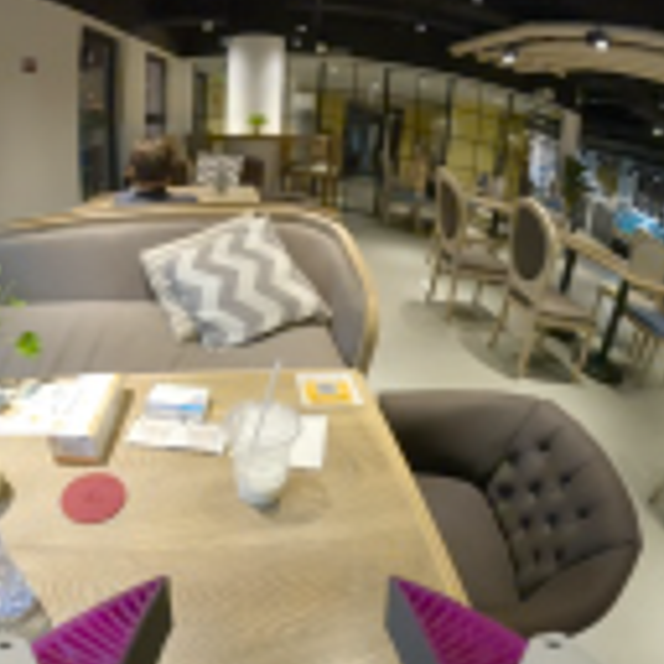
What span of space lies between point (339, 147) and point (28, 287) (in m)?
4.991

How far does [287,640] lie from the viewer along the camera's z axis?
357 mm

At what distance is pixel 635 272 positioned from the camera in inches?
92.25

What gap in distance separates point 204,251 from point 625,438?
2244 mm

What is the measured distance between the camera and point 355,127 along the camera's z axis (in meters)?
5.824

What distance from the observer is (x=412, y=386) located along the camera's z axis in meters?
2.274

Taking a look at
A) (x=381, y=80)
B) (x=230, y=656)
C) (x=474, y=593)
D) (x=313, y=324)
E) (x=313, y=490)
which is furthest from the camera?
(x=381, y=80)

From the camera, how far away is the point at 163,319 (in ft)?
4.759

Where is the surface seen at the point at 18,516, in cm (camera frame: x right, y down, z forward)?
(-39.2, 21.6, 43.2)

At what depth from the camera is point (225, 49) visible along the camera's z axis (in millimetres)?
5056

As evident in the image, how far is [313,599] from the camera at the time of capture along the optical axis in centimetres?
40.7

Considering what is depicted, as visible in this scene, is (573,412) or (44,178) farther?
(44,178)

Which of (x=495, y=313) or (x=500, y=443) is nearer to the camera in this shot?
(x=500, y=443)

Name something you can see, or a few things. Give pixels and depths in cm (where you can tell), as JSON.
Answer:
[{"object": "pale glass cup", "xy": [261, 459]}, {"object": "round red coaster", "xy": [90, 495], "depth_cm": 48.8}, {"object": "light wooden table", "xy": [220, 614], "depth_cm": 37.3}, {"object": "grey sofa", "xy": [90, 272], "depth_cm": 149.2}, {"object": "dark tufted armchair", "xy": [531, 500], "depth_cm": 81.9}]

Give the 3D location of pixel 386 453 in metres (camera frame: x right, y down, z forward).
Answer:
(0.082, 0.175, 0.643)

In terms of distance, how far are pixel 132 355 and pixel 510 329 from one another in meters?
2.714

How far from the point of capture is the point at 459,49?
4.816 m

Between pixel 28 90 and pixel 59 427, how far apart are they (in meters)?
2.828
